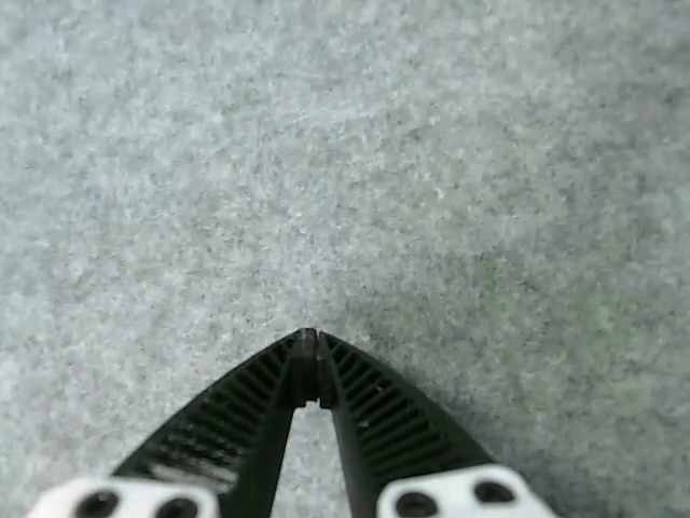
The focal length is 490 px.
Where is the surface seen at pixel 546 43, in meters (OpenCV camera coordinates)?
(0.057, -0.056, 0.131)

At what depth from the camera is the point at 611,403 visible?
0.121 m

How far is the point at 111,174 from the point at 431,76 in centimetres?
10.0

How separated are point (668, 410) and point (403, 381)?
0.069 m

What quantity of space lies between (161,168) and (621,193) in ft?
0.419

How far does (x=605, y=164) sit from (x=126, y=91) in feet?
0.457

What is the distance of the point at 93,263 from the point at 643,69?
16.3 cm

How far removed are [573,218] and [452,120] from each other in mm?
40

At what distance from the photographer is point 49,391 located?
0.150m

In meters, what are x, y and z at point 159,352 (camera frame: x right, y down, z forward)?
(-0.051, 0.029, 0.144)

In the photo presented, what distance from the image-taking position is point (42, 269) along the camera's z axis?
154 mm

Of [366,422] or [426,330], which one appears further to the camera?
[426,330]

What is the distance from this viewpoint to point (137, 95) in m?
0.153

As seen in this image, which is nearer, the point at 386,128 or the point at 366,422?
the point at 366,422

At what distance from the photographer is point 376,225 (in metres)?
0.135

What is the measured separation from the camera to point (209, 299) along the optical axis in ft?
0.468

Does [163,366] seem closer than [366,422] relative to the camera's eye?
No

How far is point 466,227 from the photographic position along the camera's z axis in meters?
0.131

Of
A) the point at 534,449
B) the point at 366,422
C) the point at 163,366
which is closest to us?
the point at 366,422

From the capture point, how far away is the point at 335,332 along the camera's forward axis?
13.5 cm

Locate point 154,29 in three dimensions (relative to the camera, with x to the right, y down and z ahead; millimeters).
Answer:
(-56, -70, 154)

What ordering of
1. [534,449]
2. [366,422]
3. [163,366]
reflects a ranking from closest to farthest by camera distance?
[366,422] < [534,449] < [163,366]

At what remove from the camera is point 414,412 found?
96 millimetres
